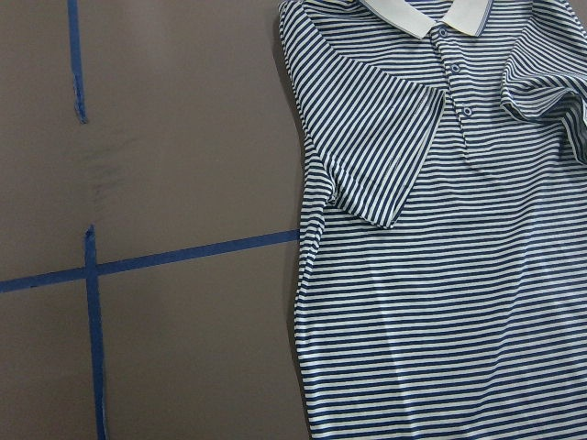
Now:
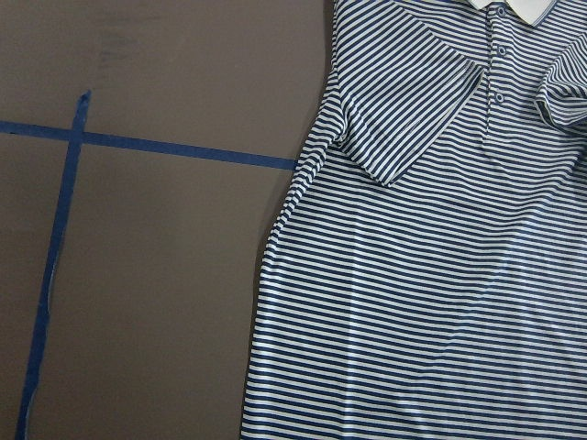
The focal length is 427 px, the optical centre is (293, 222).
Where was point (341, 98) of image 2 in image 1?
[322, 160]
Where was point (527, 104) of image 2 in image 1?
[496, 109]
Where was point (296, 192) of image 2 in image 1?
[307, 262]
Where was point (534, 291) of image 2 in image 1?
[562, 284]
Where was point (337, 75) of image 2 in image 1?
[312, 140]
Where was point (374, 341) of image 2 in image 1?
[424, 381]
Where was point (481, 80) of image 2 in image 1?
[445, 100]
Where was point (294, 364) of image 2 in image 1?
[355, 428]
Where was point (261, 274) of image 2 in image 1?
[298, 349]
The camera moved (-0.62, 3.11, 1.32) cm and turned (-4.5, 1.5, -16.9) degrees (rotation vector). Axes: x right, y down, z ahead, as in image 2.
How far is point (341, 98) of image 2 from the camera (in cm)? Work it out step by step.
In image 1: (322, 160)
Lens distortion: small
Without the rotation = (322, 160) rotated by (4.5, -1.5, 16.9) degrees = (333, 136)
Disparity in y = 136 − 98 = 38 px
Pixels from centre = 136 − 222 = -86 px
Depth = (focal length × move down − pixels from centre × move ahead) ÷ disparity = (427 × 3.11 − (-86) × 1.32) ÷ 38 = (1327.97 − (-113.52)) ÷ 38 = 1441.49 ÷ 38 = 37.9 cm
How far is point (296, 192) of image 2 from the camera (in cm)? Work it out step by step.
In image 1: (307, 262)
Lens distortion: small
Without the rotation = (307, 262) rotated by (4.5, -1.5, 16.9) degrees = (289, 230)
Disparity in y = 230 − 192 = 38 px
Pixels from centre = 230 − 222 = 8 px
Depth = (focal length × move down − pixels from centre × move ahead) ÷ disparity = (427 × 3.11 − 8 × 1.32) ÷ 38 = (1327.97 − 10.56) ÷ 38 = 1317.41 ÷ 38 = 34.7 cm
